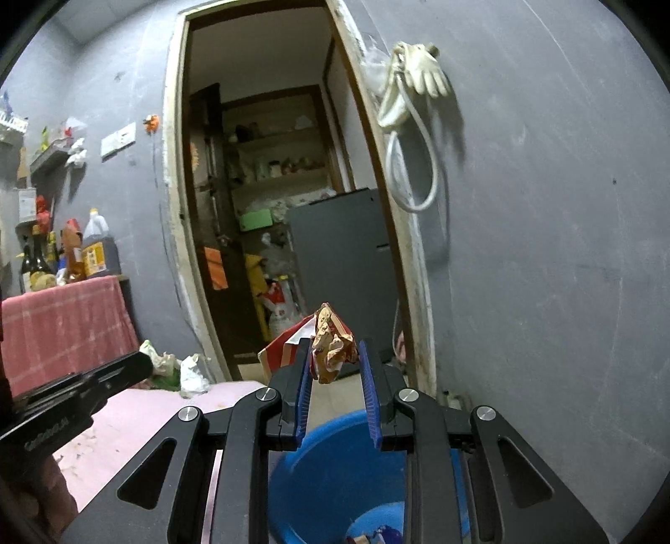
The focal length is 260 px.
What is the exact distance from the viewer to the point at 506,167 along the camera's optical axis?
0.44m

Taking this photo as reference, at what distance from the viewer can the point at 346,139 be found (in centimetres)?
168.4

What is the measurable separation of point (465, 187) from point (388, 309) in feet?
2.36

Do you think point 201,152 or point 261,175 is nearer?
point 201,152

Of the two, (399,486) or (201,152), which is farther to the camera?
(201,152)

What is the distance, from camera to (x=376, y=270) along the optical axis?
46.41 inches

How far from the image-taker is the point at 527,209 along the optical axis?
0.42m

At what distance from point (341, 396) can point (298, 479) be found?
0.85 meters

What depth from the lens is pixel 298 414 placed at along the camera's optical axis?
7.4cm

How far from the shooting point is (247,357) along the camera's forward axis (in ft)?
5.24

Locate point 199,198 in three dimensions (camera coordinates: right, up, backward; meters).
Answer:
(-0.858, 0.514, -1.449)

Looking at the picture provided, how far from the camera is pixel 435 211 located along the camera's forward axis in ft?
2.55

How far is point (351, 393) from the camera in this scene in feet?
3.57

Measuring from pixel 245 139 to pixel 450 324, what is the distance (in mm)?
2023

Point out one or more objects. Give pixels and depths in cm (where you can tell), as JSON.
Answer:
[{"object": "open doorway", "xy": [268, 188], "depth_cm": 193.2}, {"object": "crumpled red-and-brown snack wrapper", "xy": [333, 347]}]

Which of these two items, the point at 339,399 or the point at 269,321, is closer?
the point at 339,399

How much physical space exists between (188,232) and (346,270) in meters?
0.68

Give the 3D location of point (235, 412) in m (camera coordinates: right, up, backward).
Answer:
(-0.030, -0.042, -0.068)
